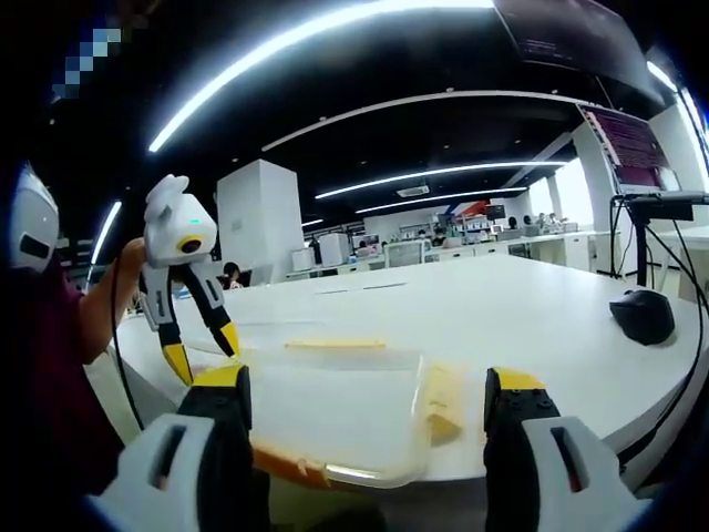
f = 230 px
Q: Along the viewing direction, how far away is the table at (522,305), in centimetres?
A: approximately 27.6 cm
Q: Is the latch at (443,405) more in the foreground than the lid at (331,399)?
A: yes
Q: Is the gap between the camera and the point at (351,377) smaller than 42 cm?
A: yes
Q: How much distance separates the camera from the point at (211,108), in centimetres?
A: approximately 167.1 cm
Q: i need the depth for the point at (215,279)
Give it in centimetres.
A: approximately 22.9 cm
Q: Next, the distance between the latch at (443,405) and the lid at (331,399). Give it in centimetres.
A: approximately 8.0 cm
